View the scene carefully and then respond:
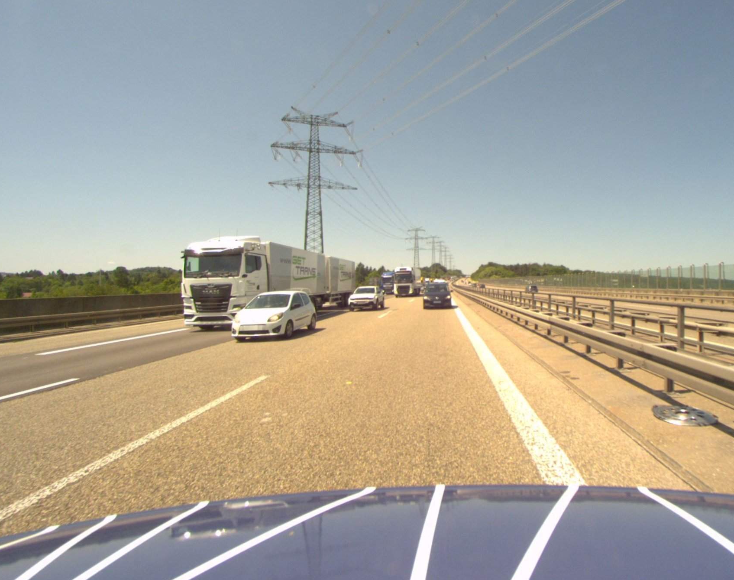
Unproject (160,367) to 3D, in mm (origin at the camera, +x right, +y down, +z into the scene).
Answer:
(-4399, 1719, 9781)

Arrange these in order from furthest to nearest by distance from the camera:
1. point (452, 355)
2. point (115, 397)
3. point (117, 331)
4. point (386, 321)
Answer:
point (117, 331) > point (386, 321) > point (452, 355) > point (115, 397)

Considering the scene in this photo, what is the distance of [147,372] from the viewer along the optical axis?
366 inches

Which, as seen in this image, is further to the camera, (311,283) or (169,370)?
(311,283)

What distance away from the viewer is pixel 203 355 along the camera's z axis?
11.0 metres

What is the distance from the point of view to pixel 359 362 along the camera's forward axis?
28.6ft

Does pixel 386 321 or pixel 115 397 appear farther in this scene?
pixel 386 321

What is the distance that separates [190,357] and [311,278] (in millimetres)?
12299

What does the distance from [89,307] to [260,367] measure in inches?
631

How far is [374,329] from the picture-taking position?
49.3 ft

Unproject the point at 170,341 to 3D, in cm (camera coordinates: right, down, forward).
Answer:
(-631, 173, 1471)

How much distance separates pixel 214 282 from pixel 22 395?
9.10 meters

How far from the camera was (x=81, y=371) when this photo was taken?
9923 mm

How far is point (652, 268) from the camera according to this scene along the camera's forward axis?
40.4 metres

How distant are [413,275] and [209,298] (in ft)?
119

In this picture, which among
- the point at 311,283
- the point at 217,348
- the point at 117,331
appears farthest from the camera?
the point at 311,283

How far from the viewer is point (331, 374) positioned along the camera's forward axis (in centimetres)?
774

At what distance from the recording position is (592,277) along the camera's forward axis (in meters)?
58.2

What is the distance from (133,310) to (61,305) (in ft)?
13.0

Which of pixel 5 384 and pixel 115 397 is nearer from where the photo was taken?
pixel 115 397

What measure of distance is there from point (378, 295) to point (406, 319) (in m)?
7.03

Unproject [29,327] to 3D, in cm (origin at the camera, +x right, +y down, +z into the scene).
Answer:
(-1210, 138, 1724)

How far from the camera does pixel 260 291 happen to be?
17.3m
